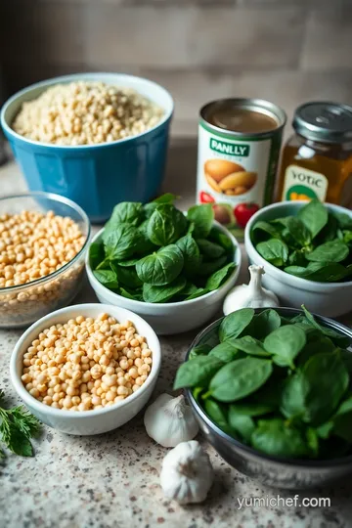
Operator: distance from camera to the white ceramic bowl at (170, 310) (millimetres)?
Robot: 743 millimetres or so.
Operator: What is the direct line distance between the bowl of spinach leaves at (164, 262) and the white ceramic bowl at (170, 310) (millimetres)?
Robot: I get 43 millimetres.
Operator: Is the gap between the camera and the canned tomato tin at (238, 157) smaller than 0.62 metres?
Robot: no
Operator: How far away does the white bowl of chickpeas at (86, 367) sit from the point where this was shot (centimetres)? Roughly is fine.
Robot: The camera is 71 centimetres from the white bowl of chickpeas at (86, 367).
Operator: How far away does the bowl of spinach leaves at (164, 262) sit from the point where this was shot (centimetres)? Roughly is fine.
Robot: Looks like 74 centimetres.
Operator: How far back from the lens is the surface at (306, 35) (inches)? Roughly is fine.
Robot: I'd estimate 41 inches.
